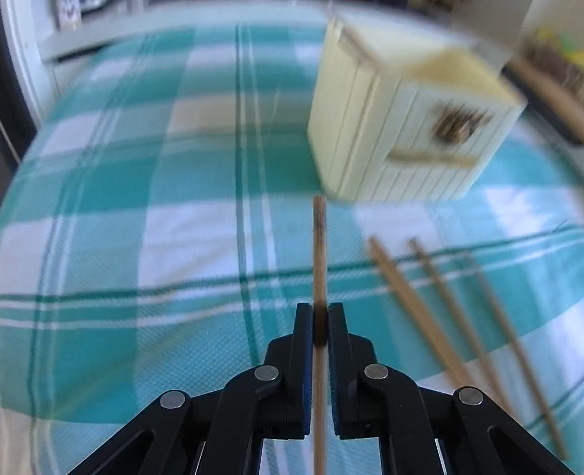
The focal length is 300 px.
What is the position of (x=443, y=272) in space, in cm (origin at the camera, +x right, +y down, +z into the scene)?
(12.7, 3.0, 23.2)

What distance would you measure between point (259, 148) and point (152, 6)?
1.644 ft

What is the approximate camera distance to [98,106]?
12.73 inches

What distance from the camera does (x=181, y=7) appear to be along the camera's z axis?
0.436 m

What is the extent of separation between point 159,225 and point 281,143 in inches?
5.73

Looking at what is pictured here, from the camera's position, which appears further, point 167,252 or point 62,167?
point 62,167

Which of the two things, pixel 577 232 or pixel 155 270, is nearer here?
pixel 155 270

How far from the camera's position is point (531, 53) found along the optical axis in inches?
23.03

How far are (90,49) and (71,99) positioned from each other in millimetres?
239

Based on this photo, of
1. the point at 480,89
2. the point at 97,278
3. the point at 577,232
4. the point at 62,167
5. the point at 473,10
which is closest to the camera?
the point at 97,278

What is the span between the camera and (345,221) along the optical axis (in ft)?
0.828

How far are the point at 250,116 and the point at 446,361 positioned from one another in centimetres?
30.8

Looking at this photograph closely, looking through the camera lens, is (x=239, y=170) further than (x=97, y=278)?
Yes

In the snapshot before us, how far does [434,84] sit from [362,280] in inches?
5.92

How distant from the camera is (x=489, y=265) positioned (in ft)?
0.793

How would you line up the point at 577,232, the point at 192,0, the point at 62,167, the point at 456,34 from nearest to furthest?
the point at 62,167
the point at 577,232
the point at 192,0
the point at 456,34

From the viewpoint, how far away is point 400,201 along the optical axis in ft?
0.871

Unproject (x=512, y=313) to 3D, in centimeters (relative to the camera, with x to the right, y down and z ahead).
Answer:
(19.6, 6.9, 21.4)

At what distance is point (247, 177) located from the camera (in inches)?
10.60

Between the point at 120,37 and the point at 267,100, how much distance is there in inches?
16.04

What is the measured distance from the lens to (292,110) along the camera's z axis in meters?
0.338

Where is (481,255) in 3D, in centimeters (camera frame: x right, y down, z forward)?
(17.8, 1.8, 24.7)

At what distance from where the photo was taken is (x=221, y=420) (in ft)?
0.184
